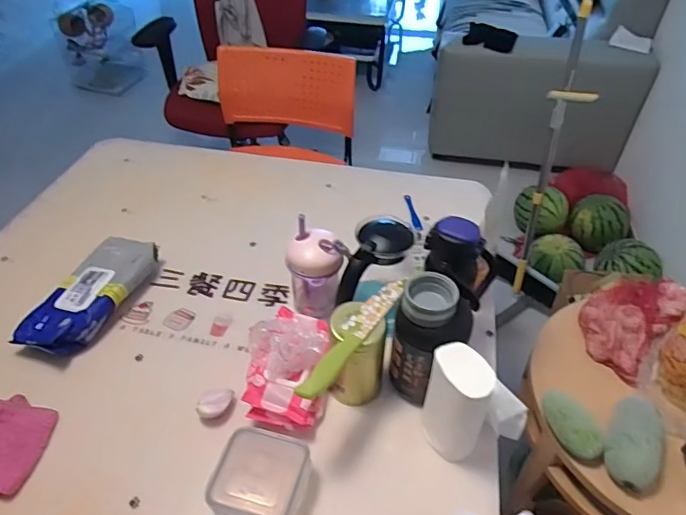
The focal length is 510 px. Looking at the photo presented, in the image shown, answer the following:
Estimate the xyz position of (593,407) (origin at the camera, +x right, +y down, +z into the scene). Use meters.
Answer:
(0.514, 0.308, 1.042)

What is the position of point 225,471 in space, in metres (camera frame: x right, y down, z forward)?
(-0.148, 0.270, 0.647)

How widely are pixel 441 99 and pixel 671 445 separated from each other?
1734 mm

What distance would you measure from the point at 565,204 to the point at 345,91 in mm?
1010

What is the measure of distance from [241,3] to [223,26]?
117mm

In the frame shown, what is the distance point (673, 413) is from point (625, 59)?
64.31 inches

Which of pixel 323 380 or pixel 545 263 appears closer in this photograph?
pixel 323 380

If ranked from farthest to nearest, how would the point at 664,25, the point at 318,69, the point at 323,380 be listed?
1. the point at 664,25
2. the point at 318,69
3. the point at 323,380

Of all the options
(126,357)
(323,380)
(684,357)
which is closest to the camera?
(323,380)

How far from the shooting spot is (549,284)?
1681 mm

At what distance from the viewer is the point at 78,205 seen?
111.9 cm

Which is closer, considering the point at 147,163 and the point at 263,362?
the point at 263,362

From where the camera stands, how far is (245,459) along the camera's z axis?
670mm

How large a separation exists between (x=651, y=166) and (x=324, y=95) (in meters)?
1.402

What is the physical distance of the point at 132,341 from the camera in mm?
860

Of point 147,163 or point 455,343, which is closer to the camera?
point 455,343

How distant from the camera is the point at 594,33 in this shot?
87.70 inches

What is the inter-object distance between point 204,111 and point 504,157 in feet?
4.494

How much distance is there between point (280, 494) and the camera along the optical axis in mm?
625

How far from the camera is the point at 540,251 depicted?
1.846m

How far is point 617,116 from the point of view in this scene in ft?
7.278

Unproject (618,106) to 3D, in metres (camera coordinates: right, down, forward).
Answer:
(1.193, -0.653, 2.200)

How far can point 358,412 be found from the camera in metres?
0.776
